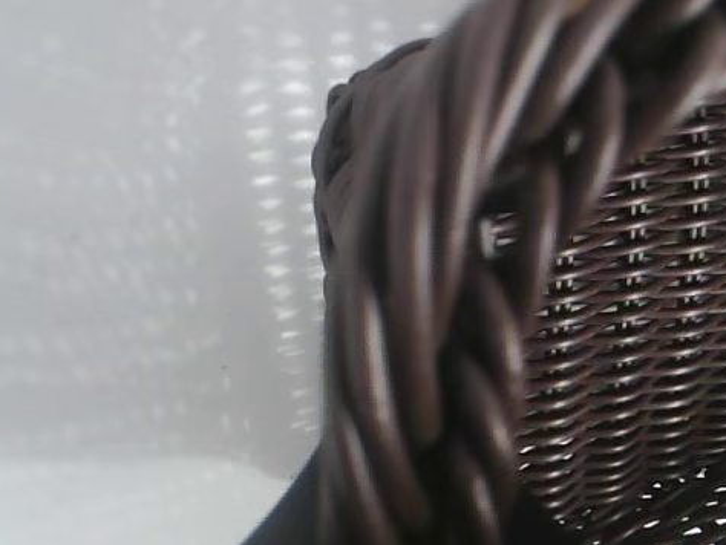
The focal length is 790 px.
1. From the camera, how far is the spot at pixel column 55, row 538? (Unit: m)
0.216 m
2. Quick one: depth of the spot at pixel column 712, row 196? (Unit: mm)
207 mm
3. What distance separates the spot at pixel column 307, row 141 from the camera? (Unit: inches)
8.5 in
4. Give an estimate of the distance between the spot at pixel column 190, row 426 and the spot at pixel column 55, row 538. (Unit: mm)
44 mm
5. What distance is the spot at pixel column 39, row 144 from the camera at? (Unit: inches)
7.6 in
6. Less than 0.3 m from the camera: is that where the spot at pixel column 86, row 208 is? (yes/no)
yes
